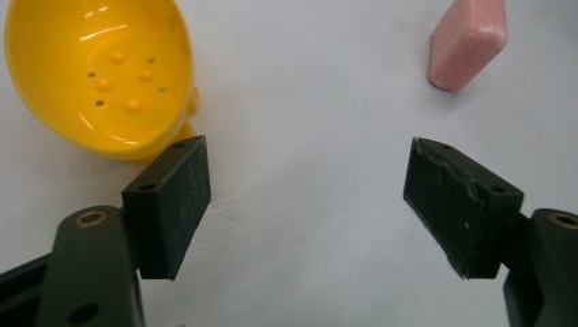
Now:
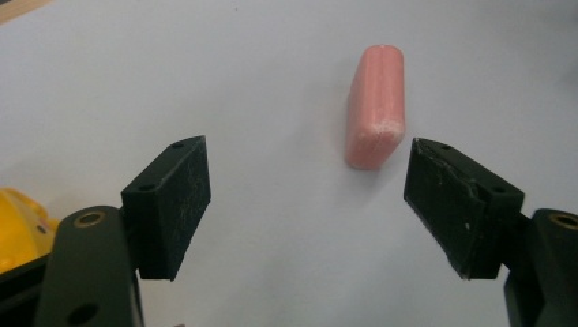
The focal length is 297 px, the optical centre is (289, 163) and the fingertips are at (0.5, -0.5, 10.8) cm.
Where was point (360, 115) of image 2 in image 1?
[464, 22]
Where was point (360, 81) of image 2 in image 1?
[459, 6]
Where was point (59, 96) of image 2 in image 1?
out of view
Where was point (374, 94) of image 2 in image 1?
[482, 6]
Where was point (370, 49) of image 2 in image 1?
out of view
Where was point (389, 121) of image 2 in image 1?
[496, 26]
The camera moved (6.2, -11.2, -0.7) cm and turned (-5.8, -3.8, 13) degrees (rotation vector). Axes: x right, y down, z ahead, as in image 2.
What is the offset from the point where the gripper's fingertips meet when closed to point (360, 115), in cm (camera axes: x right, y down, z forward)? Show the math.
In image 1: (464, 22)
Lens distortion: small
Without the rotation = (464, 22) rotated by (5.8, 3.8, -13) degrees = (460, -66)
Shift in y = -66 - 115 = -181 px
Pixels from centre = -66 - 163 = -229 px
Depth = (focal length * move down - pixels from centre * move ahead) / shift = (297 * (-11.2) - (-229) * (-0.7)) / (-181) = (-3326.4 - 160.3) / (-181) = -3486.7 / (-181) = 19.3 cm
Right of the camera = (x - centre x) * depth / focal length = (360 - 289) * 19.3 / 297 = 4.6 cm
Down from the camera = (y - centre y) * depth / focal length = (115 - 163) * 19.3 / 297 = -3.1 cm
Offset = (right, down, depth) - fingertips = (4.6, -3.1, 19.3) - (0.5, -0.5, 10.8) = (4.1, -2.6, 8.5) cm
Would the fingertips close on that exact spot? no
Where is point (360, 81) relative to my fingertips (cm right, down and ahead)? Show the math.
In image 1: (459, 6)
Lens distortion: small
Without the rotation = (459, 6) rotated by (5.8, 3.8, -13) degrees = (451, -83)
Shift in y = -83 - 81 = -164 px
Pixels from centre = -83 - 163 = -246 px
Depth = (focal length * move down - pixels from centre * move ahead) / shift = (297 * (-11.2) - (-246) * (-0.7)) / (-164) = (-3326.4 - 172.2) / (-164) = -3498.6 / (-164) = 21.3 cm
Right of the camera = (x - centre x) * depth / focal length = (360 - 289) * 21.3 / 297 = 5.1 cm
Down from the camera = (y - centre y) * depth / focal length = (81 - 163) * 21.3 / 297 = -5.9 cm
Offset = (right, down, depth) - fingertips = (5.1, -5.9, 21.3) - (0.5, -0.5, 10.8) = (4.6, -5.4, 10.5) cm
Would the fingertips close on that exact spot? no
